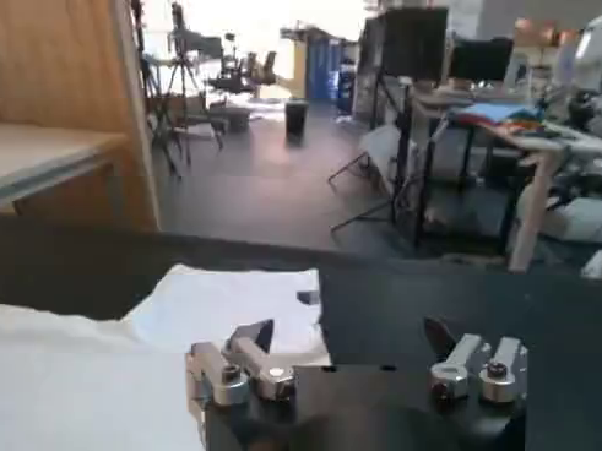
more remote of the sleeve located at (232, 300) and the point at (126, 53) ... the point at (126, 53)
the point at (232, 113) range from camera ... 5.49 meters
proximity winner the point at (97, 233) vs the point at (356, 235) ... the point at (97, 233)
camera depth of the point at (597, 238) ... 2.48 meters
